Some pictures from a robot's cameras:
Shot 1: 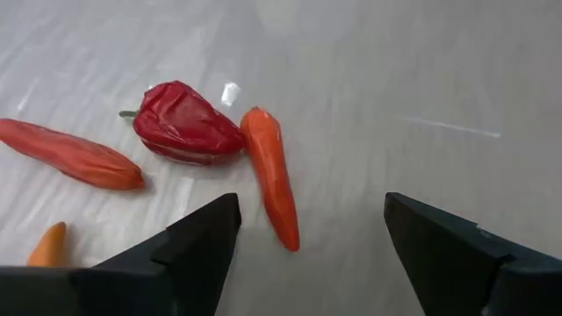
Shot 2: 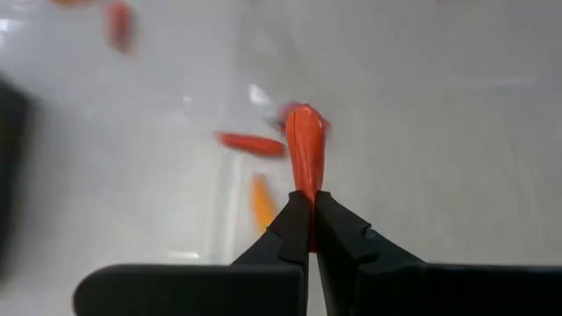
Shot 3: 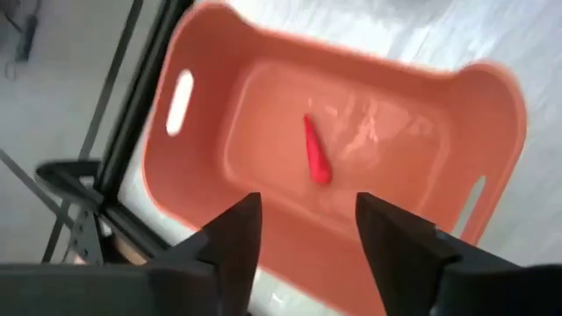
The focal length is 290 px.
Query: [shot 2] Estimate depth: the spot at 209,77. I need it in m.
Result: 0.259 m
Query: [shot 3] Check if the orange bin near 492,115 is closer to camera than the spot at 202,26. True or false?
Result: True
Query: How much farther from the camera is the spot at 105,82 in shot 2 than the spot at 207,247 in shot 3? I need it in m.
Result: 0.197 m
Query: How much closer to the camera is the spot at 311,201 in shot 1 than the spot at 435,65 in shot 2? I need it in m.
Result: 0.152 m
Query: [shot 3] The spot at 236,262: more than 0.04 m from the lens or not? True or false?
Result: True
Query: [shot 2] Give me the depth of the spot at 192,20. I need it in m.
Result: 0.279 m
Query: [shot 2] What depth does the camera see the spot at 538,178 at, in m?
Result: 0.224 m
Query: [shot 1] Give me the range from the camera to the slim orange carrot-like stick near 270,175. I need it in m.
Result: 0.096 m
